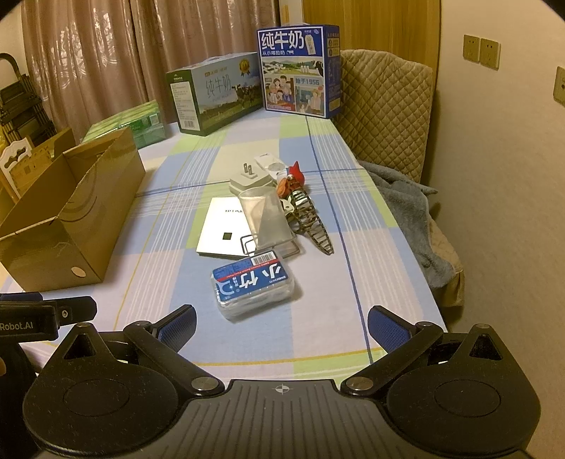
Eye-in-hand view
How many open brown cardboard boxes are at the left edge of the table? There is one open brown cardboard box.
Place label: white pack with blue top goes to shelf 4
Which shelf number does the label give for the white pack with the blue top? The label gives shelf 4.
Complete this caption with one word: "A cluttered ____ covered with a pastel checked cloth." Table
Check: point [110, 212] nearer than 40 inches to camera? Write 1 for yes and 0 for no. 1
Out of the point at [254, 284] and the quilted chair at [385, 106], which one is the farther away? the quilted chair
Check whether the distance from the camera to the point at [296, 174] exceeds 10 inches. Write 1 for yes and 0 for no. 1
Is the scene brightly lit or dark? Brightly lit
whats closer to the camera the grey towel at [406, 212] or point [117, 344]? point [117, 344]
